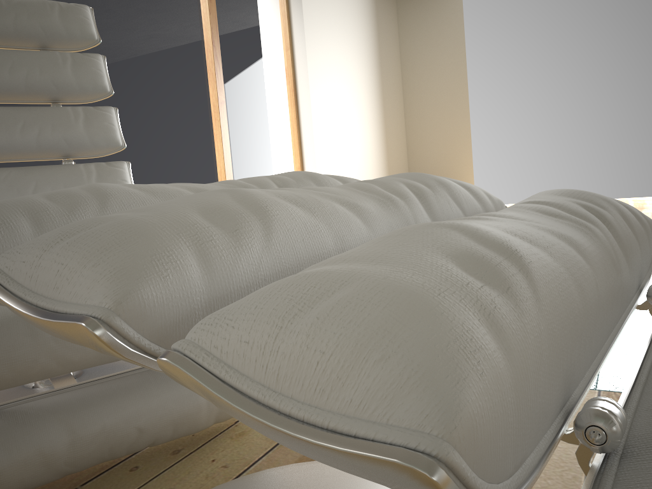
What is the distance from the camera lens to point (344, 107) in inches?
201

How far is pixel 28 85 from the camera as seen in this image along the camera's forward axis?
1.40 meters

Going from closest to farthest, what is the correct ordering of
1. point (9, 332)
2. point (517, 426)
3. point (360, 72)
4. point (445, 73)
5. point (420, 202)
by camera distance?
point (517, 426) < point (420, 202) < point (9, 332) < point (360, 72) < point (445, 73)

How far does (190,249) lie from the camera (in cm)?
30

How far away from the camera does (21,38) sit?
57.4 inches

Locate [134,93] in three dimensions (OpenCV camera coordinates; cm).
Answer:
(-107, -75, 317)

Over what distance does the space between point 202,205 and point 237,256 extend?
0.05m

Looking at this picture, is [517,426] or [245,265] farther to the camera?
[245,265]

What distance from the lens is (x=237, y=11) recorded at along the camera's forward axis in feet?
13.2

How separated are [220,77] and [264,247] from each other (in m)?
3.66

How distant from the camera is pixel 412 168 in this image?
643 cm

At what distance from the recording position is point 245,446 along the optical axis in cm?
93

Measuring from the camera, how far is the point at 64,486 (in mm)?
849

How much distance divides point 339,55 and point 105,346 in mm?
5052

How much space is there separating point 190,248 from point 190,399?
682 millimetres

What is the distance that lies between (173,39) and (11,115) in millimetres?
2296

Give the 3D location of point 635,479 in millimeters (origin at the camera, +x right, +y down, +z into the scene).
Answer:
(128, 104, 234)

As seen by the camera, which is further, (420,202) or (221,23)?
(221,23)

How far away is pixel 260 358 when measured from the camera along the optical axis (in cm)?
20

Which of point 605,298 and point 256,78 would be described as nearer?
point 605,298

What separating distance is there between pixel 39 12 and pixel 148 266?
1.47 m

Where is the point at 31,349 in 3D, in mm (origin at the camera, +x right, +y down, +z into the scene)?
(-392, 163, 751)

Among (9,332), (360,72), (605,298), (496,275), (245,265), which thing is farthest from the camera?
(360,72)
